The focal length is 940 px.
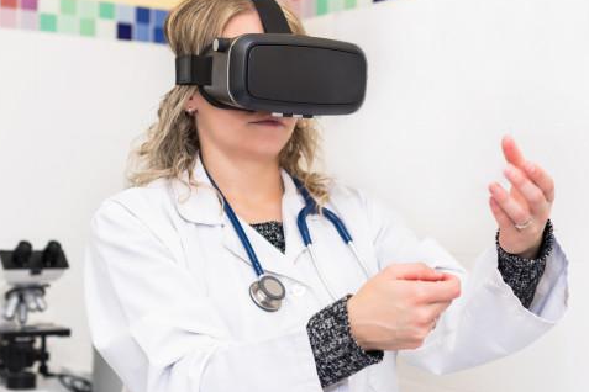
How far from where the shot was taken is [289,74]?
4.47ft

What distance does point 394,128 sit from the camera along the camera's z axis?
2027 mm

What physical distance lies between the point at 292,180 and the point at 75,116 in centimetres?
115

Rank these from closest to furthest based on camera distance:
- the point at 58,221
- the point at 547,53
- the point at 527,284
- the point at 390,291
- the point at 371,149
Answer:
the point at 390,291
the point at 527,284
the point at 547,53
the point at 371,149
the point at 58,221

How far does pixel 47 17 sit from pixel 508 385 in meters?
1.60

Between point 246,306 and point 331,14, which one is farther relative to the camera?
point 331,14

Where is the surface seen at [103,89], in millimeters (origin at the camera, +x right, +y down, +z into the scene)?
(-532, -297, 2648)

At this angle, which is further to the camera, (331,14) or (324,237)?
(331,14)

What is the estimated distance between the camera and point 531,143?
170 cm

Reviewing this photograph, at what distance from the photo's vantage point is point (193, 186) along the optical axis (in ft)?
4.95

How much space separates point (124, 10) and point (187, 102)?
48.3 inches

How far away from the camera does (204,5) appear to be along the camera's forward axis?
1.54 m

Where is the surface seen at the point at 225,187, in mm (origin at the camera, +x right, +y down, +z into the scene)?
(-113, -13, 1552)

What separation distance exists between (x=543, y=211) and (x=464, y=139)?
61cm

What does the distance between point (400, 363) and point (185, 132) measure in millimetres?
727

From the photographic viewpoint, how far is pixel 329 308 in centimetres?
120

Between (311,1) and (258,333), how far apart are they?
45.5 inches

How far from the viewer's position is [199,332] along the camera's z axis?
4.18 ft

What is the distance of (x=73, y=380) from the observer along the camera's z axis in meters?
2.37

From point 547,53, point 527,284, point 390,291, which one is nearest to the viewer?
point 390,291

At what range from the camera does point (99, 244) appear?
4.64 feet

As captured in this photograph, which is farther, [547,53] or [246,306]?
[547,53]

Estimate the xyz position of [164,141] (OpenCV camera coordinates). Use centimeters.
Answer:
(-22, -9, 160)
